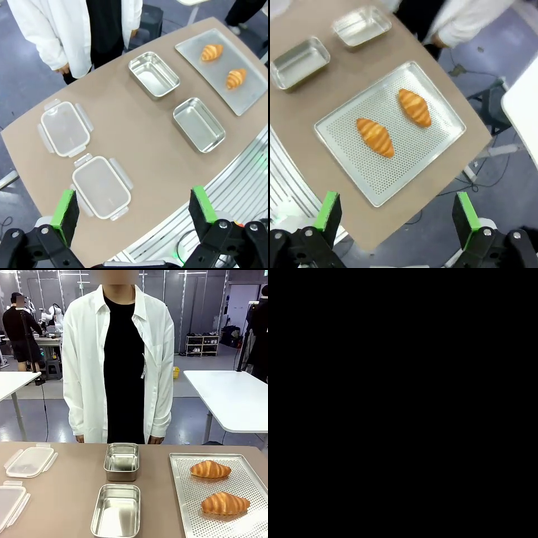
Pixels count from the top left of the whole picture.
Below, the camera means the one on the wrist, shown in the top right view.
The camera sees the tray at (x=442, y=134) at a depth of 26.3 inches.
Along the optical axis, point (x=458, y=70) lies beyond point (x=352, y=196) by 50.6 inches.
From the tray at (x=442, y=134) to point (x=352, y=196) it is 13.7 inches.
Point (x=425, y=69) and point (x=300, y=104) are 17.5 inches apart.
